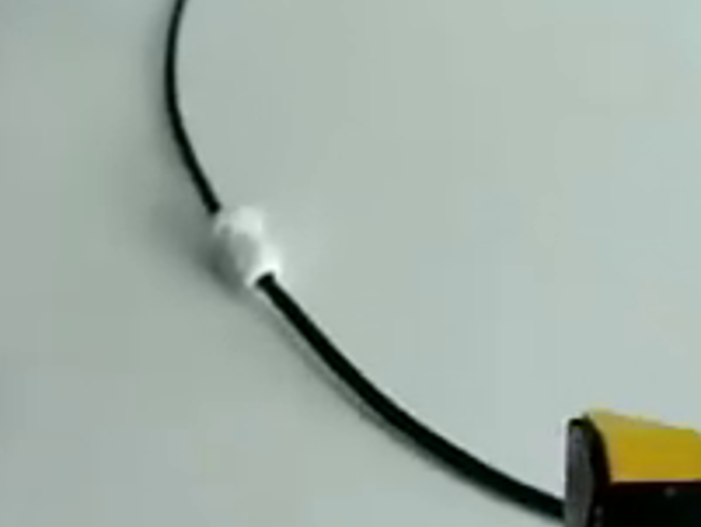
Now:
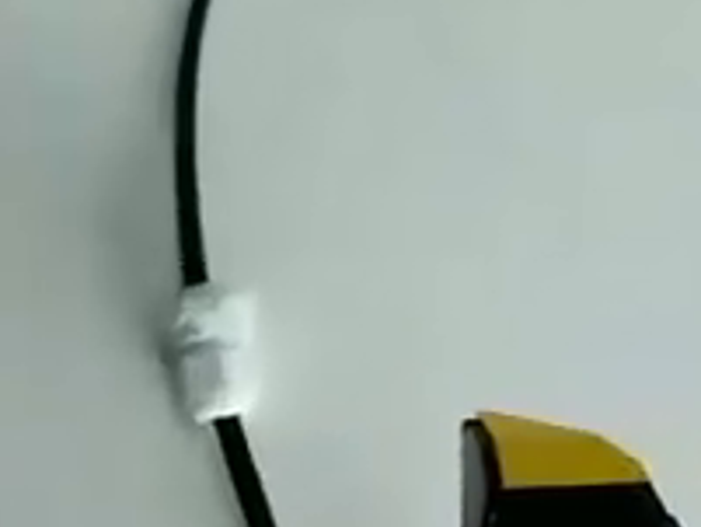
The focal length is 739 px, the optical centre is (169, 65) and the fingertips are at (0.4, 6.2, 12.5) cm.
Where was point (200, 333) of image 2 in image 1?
[232, 231]
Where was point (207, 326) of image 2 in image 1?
[234, 226]
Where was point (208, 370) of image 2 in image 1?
[245, 250]
